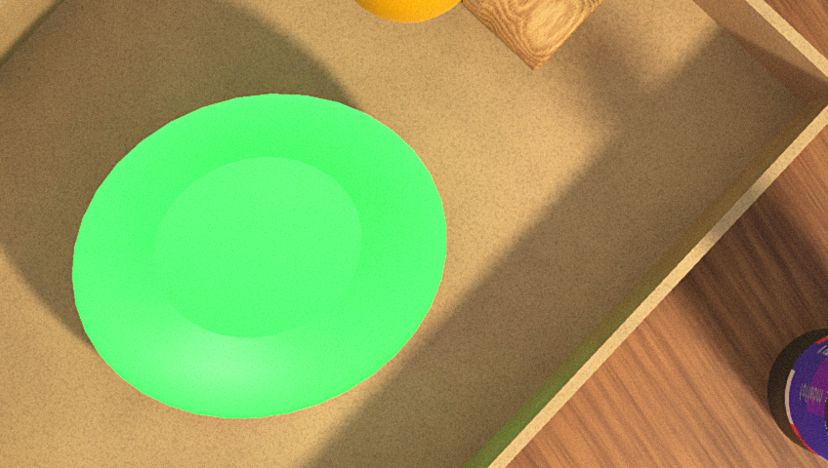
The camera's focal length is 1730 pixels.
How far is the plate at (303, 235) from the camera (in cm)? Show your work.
Physical size ≈ 16.7 cm
Opposite edges: (87, 334), (431, 178)
Size in pixels = sqrt((431 - 87)^2 + (334 - 178)^2) = 378 px
Distance from the camera = focal length * physical size / size in pixels = 1730 * 16.7 / 378 = 76.4 cm
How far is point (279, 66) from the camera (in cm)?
81.9
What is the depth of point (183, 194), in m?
0.757
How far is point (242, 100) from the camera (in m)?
0.727
